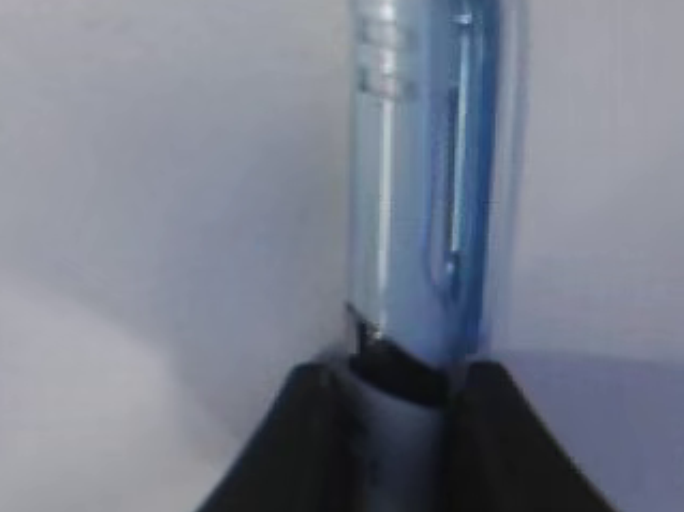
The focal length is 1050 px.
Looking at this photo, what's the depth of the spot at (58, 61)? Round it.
From where the picture was taken, the spot at (58, 61) is about 12 cm away.
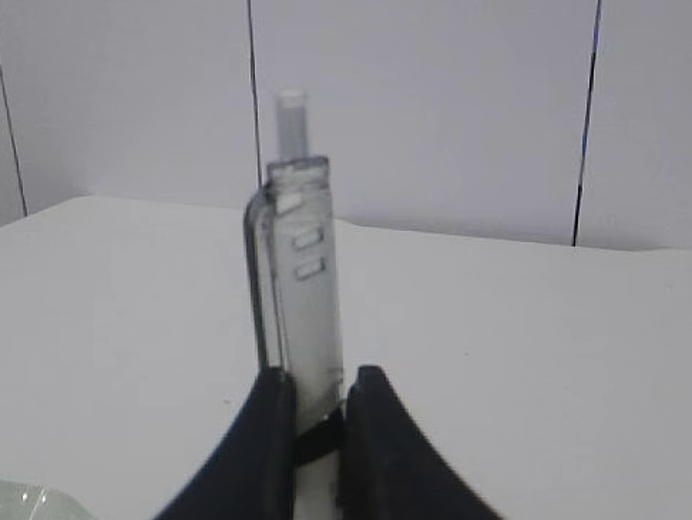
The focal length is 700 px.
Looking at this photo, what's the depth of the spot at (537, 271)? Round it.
From where the picture was taken, the spot at (537, 271) is about 73 cm away.
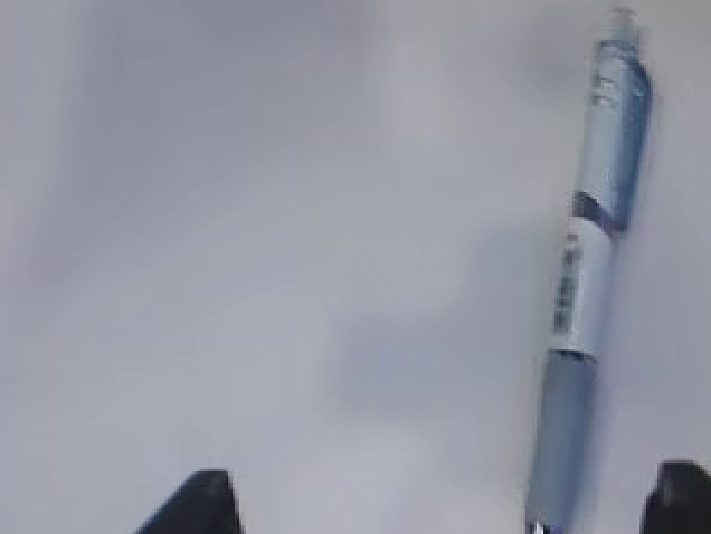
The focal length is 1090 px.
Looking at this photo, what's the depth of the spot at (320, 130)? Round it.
From where the picture was taken, the spot at (320, 130) is about 30 cm away.
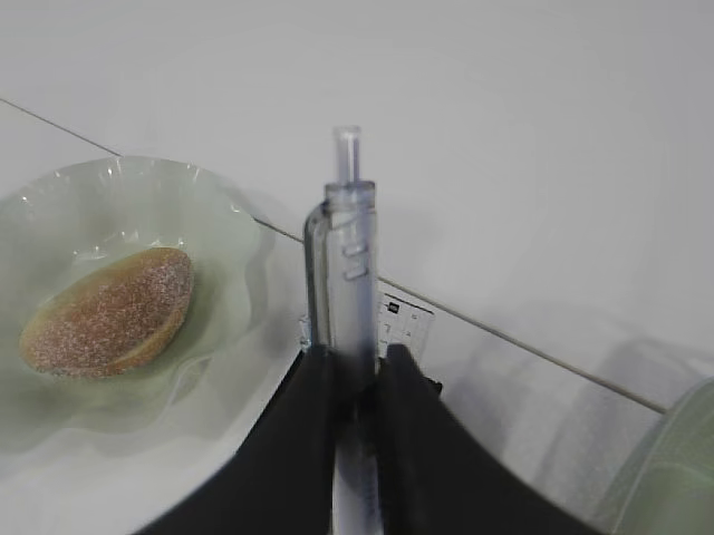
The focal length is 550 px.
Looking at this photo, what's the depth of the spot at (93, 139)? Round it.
From where the picture was taken, the spot at (93, 139) is about 52 cm away.
